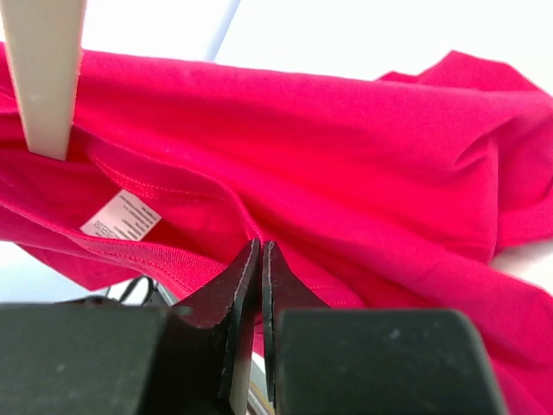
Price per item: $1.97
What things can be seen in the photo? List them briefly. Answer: Red garment, white label, dark gripper jaws, light-coloured bar, pale surface
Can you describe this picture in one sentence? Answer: A gripper with dark jaws reaches toward a crumpled red garment with a white label, spread over a pale surface, while a light-coloured bar extends in from the top left.
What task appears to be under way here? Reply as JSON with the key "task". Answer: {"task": "handling a red garment with a gripper"}
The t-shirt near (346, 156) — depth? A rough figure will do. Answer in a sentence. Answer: The image puts the t-shirt near (346, 156) at a depth of 207 millimetres.
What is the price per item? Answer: $1.97
